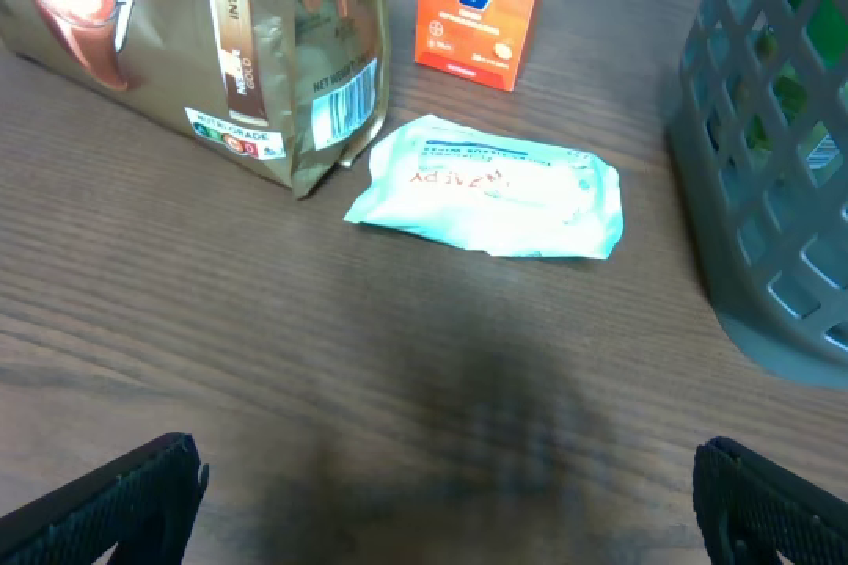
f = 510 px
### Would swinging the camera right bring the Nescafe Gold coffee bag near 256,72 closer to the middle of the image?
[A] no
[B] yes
A

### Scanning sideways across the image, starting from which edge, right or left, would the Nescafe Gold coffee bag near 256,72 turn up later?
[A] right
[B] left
A

